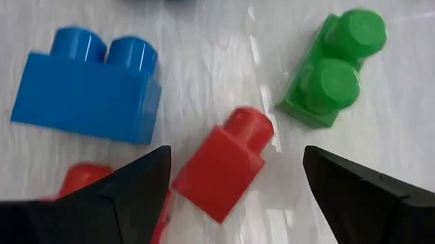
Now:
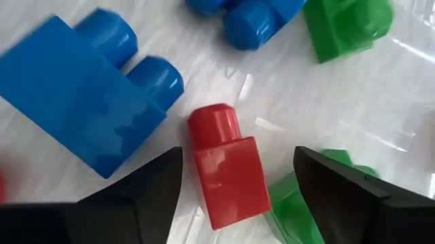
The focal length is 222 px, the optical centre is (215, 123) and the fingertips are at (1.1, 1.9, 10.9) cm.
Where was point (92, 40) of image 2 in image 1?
[68, 54]
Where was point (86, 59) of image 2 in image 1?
[72, 69]
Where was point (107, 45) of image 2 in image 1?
[80, 51]
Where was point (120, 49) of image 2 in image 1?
[92, 49]
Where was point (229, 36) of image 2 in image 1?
out of view
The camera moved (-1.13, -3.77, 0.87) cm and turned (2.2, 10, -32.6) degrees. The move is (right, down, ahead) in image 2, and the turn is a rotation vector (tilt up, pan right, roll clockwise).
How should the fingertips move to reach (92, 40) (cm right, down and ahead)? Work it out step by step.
In image 1: (68, 54)
Lens distortion: small
With the camera's turn undone = (68, 54) rotated by (-2.2, -10, 32.6) degrees = (79, -31)
Disparity in y = -31 - 40 = -71 px
Pixels from centre = -31 - 123 = -154 px
Depth = (focal length · move down - pixels from centre · move ahead) / disparity = (222 · (-3.77) - (-154) · 0.87) / (-71) = (-836.94 - (-133.98)) / (-71) = -702.96 / (-71) = 9.9 cm
Right of the camera ≈ -5.6 cm
Down from the camera ≈ -3.8 cm
Offset = (right, down, depth) - fingertips = (-5.6, -3.8, 9.9) - (1.1, 1.9, 10.9) = (-6.7, -5.7, -1.0) cm
If I closed now, would that point be between the fingertips? no
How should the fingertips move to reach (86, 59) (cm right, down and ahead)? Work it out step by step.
In image 1: (72, 69)
Lens distortion: small
With the camera's turn undone = (72, 69) rotated by (-2.2, -10, 32.6) degrees = (73, -15)
Disparity in y = -15 - 59 = -74 px
Pixels from centre = -15 - 123 = -138 px
Depth = (focal length · move down - pixels from centre · move ahead) / disparity = (222 · (-3.77) - (-138) · 0.87) / (-74) = (-836.94 - (-120.06)) / (-74) = -716.88 / (-74) = 9.7 cm
Right of the camera = (x - centre x) · depth / focal length = (86 - 215) · 9.7 / 222 = -5.6 cm
Down from the camera = (y - centre y) · depth / focal length = (59 - 123) · 9.7 / 222 = -2.8 cm
Offset = (right, down, depth) - fingertips = (-5.6, -2.8, 9.7) - (1.1, 1.9, 10.9) = (-6.7, -4.7, -1.2) cm
If I closed now, would that point be between the fingertips? no
